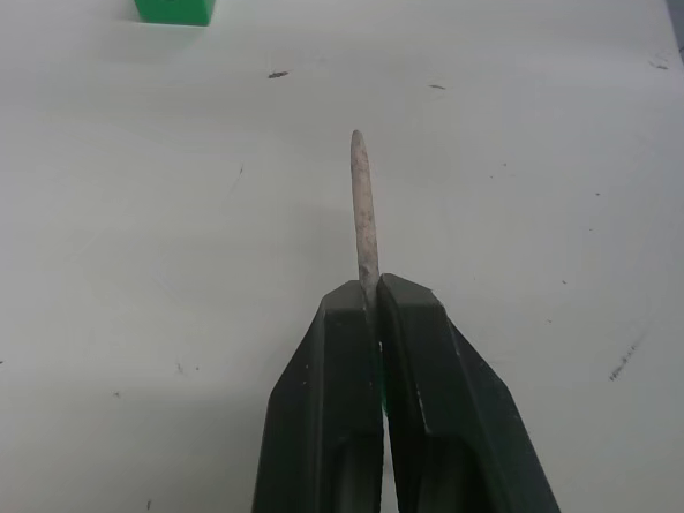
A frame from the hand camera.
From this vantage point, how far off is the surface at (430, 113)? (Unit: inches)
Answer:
About 6.7 in.
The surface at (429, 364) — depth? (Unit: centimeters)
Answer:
6.7 cm from the camera.
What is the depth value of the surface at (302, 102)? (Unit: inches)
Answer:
6.6 in, roughly.
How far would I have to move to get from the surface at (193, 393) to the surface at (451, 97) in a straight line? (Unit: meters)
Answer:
It's about 0.138 m.
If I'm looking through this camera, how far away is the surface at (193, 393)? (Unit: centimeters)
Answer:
Approximately 12.2 cm.
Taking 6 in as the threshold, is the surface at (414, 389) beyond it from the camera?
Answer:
no
